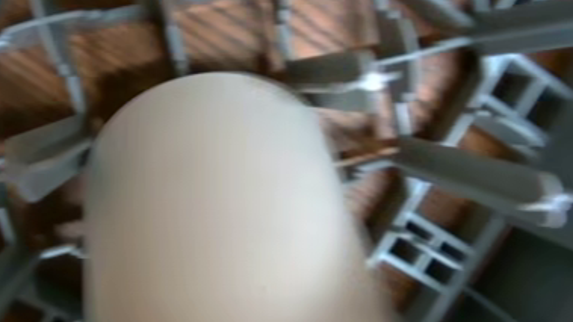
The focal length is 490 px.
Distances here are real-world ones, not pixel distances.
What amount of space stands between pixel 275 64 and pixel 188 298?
0.114 meters

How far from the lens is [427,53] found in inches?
7.21

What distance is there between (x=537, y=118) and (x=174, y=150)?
15.0 cm

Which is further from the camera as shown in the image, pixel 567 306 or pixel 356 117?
pixel 356 117

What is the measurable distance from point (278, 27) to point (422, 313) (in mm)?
128

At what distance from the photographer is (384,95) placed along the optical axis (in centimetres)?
19.0

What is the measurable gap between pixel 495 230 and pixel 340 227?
0.108 m

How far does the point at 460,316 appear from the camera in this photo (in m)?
0.202

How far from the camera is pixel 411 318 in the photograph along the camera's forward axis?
0.208 m

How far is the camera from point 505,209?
4.89 inches

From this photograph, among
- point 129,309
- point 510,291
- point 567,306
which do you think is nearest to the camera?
point 129,309

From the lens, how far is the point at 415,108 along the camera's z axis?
0.201 meters

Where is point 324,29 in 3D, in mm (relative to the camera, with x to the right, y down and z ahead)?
(14, -50, 190)

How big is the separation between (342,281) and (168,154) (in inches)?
1.95

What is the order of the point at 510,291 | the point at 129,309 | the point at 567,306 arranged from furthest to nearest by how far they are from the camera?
the point at 510,291
the point at 567,306
the point at 129,309

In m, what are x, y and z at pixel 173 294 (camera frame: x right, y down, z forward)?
(-0.023, 0.026, 0.095)

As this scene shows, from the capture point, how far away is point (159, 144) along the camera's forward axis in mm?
118

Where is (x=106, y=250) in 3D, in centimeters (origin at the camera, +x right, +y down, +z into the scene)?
(-4.2, 2.1, 11.0)

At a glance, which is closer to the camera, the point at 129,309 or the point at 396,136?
the point at 129,309

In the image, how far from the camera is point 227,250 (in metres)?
0.100

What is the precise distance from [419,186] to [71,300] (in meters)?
0.138

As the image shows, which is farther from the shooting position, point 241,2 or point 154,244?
point 241,2

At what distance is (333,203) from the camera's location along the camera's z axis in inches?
4.71
